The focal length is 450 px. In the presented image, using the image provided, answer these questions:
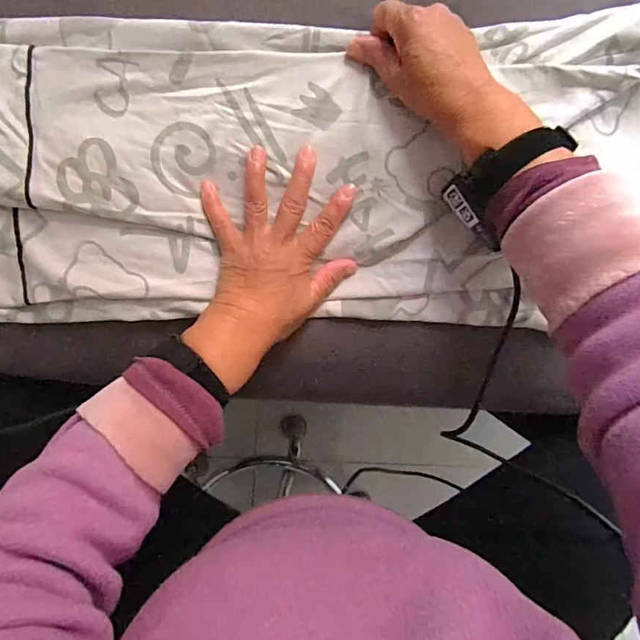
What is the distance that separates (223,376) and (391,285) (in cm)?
16.6

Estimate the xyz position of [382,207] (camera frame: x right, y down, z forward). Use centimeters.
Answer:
(5.3, -9.8, 38.6)

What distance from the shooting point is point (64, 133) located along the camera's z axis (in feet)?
1.127

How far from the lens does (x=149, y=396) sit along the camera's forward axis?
305 millimetres

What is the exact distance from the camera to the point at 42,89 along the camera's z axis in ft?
1.115

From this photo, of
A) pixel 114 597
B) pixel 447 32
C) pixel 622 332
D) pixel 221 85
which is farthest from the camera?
pixel 221 85

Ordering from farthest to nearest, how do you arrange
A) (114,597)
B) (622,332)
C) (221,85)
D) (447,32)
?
1. (221,85)
2. (447,32)
3. (114,597)
4. (622,332)

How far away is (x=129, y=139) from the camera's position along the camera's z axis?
35.4cm

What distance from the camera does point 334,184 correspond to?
38.4 cm

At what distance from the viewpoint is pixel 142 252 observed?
37.7 cm

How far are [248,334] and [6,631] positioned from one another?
20.8 cm

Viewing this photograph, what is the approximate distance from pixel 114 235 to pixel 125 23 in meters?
0.173

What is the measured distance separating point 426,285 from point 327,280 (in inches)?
3.36

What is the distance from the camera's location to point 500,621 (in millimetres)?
251

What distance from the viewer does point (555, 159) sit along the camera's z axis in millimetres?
295

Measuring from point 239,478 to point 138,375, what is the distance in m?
0.665

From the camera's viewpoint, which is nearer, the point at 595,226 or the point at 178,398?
the point at 595,226

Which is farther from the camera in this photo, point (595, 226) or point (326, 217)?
point (326, 217)

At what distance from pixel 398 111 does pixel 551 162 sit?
136 millimetres

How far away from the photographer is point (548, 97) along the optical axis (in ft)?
1.226

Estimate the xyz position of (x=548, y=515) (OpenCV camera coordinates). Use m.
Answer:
(0.215, 0.181, 0.465)

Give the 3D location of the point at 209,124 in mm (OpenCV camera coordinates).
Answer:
(-94, -166, 362)

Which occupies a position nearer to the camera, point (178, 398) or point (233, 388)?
point (178, 398)
